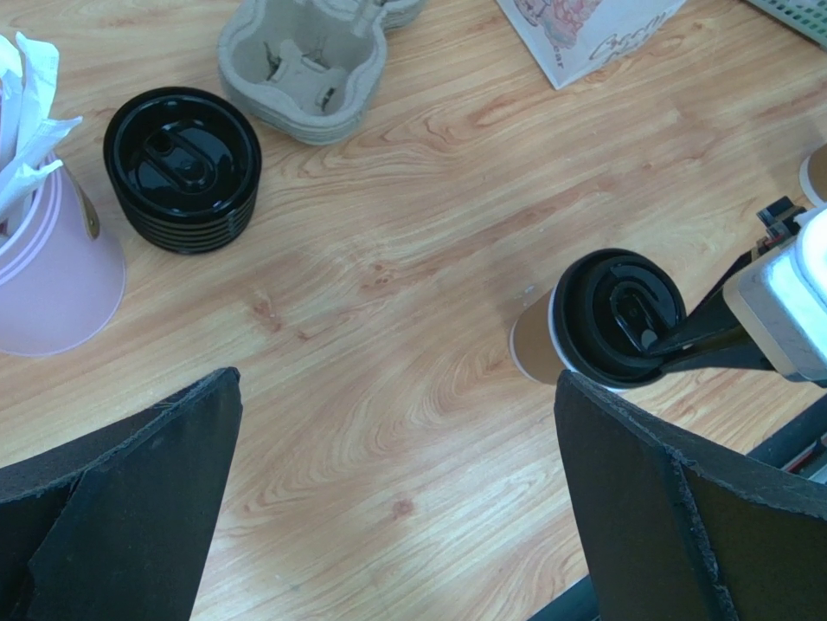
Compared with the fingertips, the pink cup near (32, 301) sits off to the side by 18.6 cm left.
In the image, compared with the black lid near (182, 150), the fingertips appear lower.
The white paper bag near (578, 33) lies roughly 42.3 cm from the fingertips.
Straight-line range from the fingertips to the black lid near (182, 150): 27.3 cm.
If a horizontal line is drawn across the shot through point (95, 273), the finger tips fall below it.
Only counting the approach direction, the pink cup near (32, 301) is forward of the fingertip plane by 10.3 cm.
